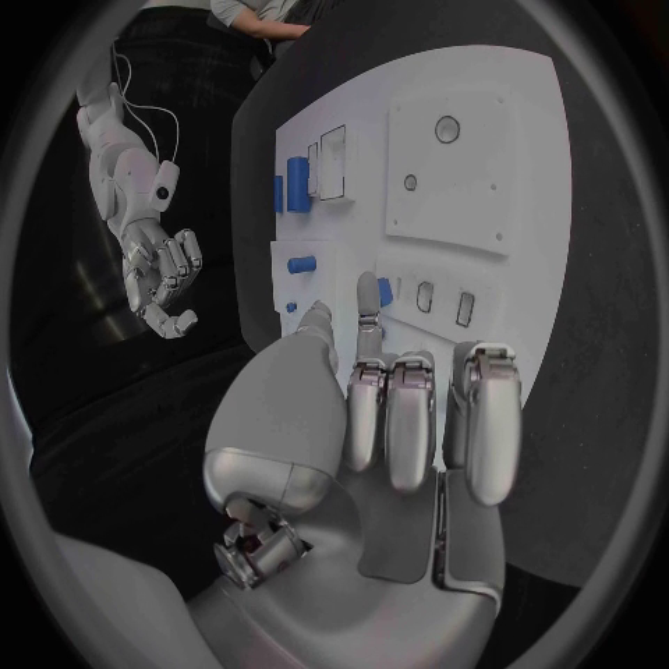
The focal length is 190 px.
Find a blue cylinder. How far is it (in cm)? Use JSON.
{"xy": [298, 167], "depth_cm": 21.0}
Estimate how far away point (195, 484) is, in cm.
36.1
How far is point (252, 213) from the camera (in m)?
0.38
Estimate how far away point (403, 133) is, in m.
0.13
